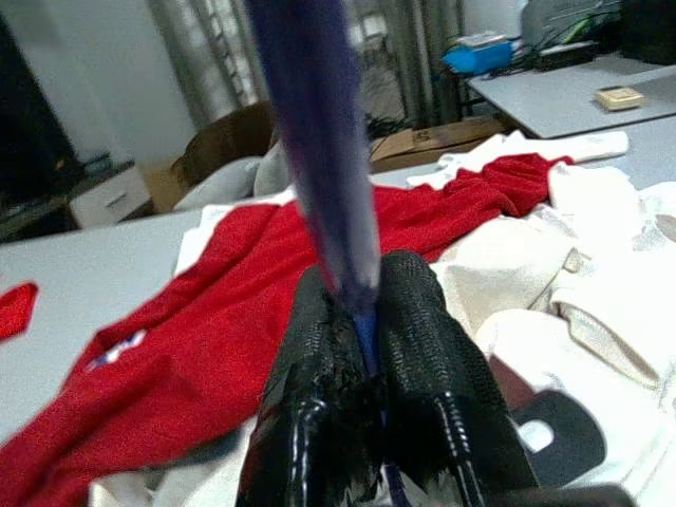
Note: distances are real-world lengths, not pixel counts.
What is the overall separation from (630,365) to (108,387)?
11.41 inches

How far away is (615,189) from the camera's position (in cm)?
39.9

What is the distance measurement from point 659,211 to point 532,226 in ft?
0.356

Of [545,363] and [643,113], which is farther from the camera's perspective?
[643,113]

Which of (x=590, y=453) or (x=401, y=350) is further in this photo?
(x=590, y=453)

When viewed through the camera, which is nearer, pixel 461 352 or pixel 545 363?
pixel 461 352

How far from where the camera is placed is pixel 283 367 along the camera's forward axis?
64 mm

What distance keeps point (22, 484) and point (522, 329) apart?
28.8 centimetres

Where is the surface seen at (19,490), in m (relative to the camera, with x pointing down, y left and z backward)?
(0.125, 0.166, -0.226)

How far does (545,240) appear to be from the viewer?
0.308 meters

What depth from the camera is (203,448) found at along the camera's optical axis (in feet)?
0.781

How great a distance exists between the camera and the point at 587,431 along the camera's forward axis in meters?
0.210

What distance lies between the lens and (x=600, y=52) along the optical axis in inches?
40.81

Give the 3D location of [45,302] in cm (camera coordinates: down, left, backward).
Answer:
(7.0, 39.1, -57.5)

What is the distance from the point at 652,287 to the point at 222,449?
265mm

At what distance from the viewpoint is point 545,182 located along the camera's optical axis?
42.7cm

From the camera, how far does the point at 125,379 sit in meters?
0.245

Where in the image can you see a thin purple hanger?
(318, 137)
